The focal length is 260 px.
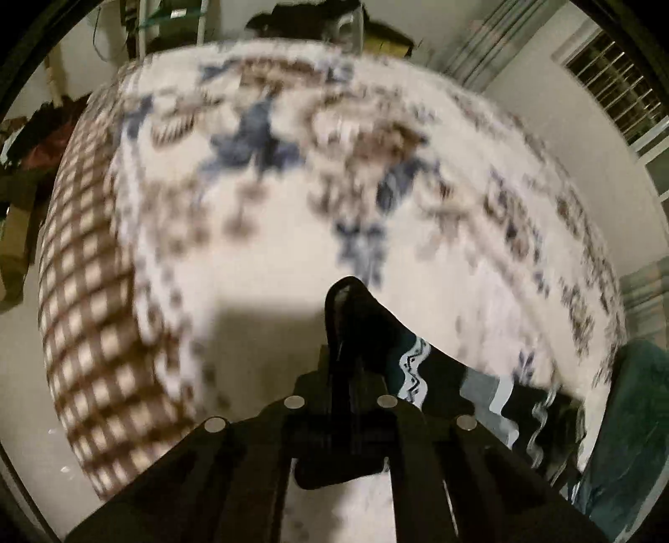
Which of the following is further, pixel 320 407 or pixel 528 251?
pixel 528 251

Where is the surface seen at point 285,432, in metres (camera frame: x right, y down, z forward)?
(-0.015, 0.044, 0.064)

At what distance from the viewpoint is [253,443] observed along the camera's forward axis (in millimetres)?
57

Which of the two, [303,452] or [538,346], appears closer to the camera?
[303,452]

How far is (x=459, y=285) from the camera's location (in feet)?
0.721

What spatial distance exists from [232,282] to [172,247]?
52 millimetres

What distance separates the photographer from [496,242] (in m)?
0.270

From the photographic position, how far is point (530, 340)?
252 millimetres

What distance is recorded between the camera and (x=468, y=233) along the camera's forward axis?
0.249 meters

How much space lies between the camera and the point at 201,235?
0.160m

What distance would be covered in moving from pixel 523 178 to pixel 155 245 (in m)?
0.612

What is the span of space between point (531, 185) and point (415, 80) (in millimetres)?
332

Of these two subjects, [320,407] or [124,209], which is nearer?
[320,407]

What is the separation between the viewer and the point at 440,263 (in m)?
0.218

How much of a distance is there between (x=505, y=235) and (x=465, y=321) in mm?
165

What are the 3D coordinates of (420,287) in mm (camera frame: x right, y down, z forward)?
(69, 5, 203)

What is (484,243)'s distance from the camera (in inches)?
10.11
